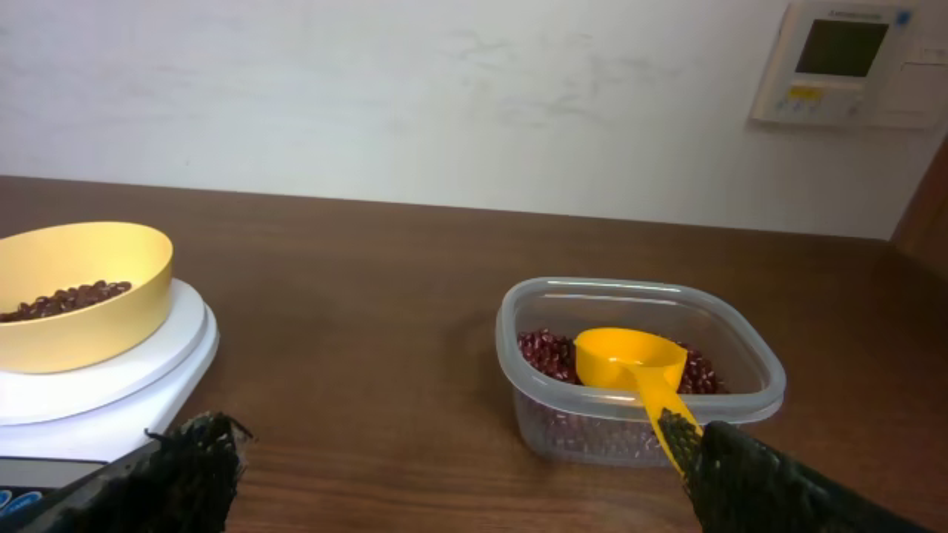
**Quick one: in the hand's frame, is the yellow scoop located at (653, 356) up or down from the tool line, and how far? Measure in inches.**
For the arm to point straight at the yellow scoop located at (653, 356), its up/down shift in the gripper's own frame is 4.3 in down.

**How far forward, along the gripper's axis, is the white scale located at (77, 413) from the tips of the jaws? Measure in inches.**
About 5.3 in along the axis.

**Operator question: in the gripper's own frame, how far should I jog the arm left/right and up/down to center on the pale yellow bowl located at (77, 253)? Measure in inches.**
Go 10.9 in to the left and 2.4 in down.

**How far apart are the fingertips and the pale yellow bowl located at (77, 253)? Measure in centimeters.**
Roughly 36.8 cm.

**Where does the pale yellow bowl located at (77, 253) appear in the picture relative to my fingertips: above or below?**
The pale yellow bowl located at (77, 253) appears above the fingertips in the picture.

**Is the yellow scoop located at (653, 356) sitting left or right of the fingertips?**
My answer: right.

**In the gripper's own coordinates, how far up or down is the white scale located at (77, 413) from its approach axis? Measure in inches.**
In the gripper's own frame, the vertical correction needed to align with the white scale located at (77, 413) is 4.5 in down.

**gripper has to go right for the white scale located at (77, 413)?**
No.

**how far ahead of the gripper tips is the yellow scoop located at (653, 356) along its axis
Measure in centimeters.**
About 18.6 cm, forward only.

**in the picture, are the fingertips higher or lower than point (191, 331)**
In the picture, the fingertips appear lower than point (191, 331).

